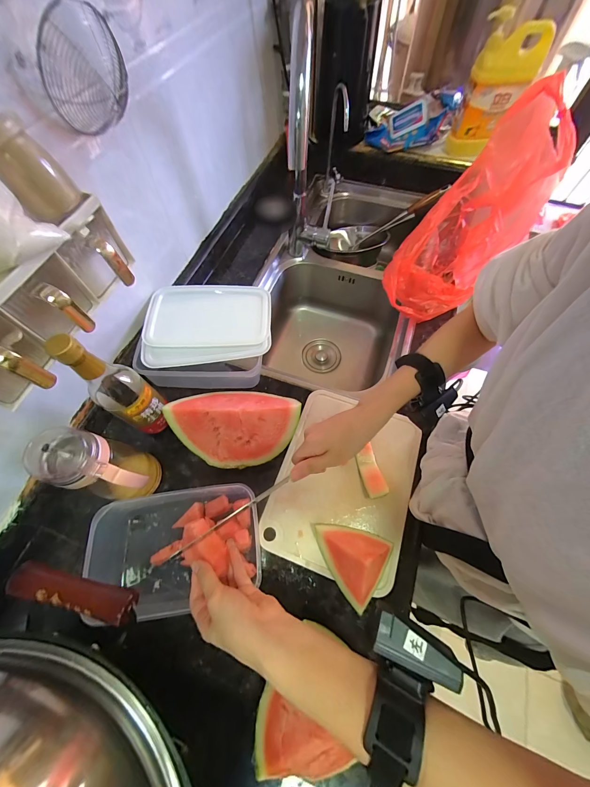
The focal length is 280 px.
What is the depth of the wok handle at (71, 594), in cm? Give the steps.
Edge pixels: (9, 578), (134, 613)
Real size ≈ 11.7 cm
Size in the image = √((134 − 9)² + (613 − 578)²) = 130 px
Distance = focal length × real size / size in the image = 280 × 11.7 / 130 = 25.2 cm
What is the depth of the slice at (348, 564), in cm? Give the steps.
Edge pixels: (358, 529), (358, 614)
Real size ≈ 12.0 cm
Size in the image = 614 − 529 = 85 px
Distance = focal length × real size / size in the image = 280 × 12.0 / 85 = 39.5 cm
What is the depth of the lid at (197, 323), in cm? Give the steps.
Edge pixels: (142, 327), (270, 327)
Real size ≈ 24.5 cm
Size in the image = 270 − 142 = 128 px
Distance = focal length × real size / size in the image = 280 × 24.5 / 128 = 53.6 cm
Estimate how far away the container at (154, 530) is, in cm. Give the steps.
Edge pixels: (84, 555), (260, 554)
Real size ≈ 25.7 cm
Size in the image = √((260 − 84)² + (555 − 554)²) = 176 px
Distance = focal length × real size / size in the image = 280 × 25.7 / 176 = 40.9 cm
